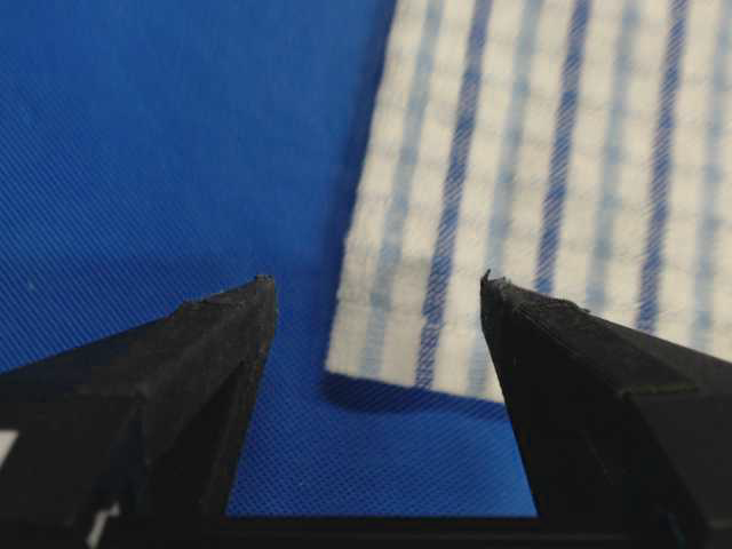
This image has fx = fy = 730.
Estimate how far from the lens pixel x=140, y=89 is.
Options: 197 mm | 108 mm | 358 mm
197 mm
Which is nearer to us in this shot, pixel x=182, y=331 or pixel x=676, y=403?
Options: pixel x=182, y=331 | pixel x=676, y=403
pixel x=676, y=403
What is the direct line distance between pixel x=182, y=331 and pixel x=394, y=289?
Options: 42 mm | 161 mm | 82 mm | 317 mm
82 mm
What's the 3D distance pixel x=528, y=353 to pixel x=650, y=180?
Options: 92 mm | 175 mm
92 mm
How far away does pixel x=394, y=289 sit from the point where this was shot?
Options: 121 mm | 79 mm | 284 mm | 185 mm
185 mm
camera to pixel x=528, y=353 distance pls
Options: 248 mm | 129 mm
129 mm
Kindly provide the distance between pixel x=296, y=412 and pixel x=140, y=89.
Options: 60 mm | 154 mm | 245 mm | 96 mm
96 mm
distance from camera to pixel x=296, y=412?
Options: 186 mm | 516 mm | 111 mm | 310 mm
186 mm
